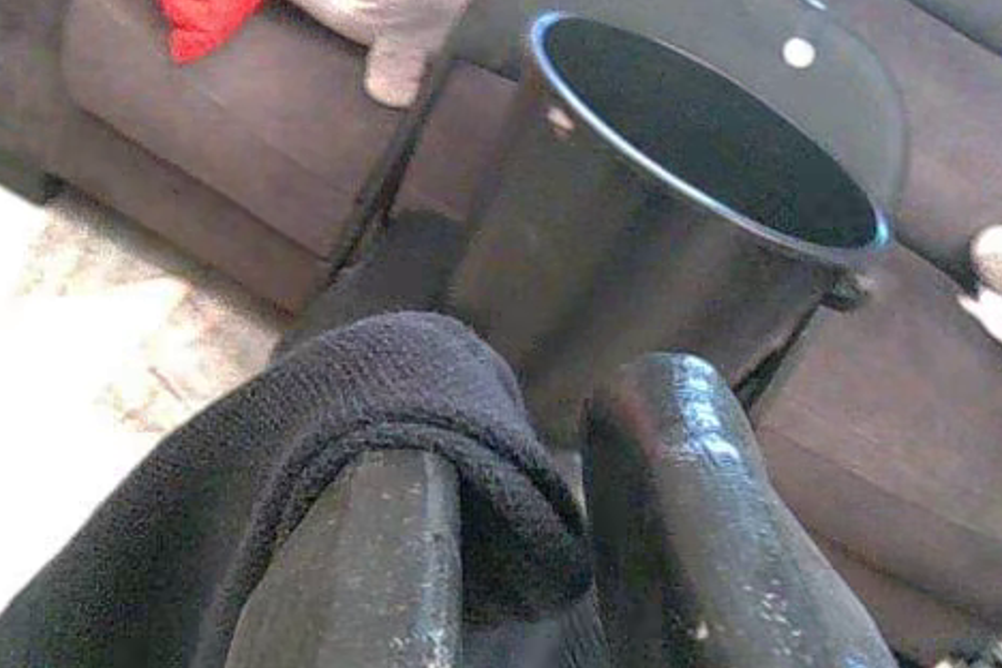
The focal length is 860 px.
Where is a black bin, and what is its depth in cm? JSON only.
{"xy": [658, 213], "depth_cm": 53.6}
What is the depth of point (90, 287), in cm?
111.3
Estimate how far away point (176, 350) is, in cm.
110.2
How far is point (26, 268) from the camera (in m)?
1.09
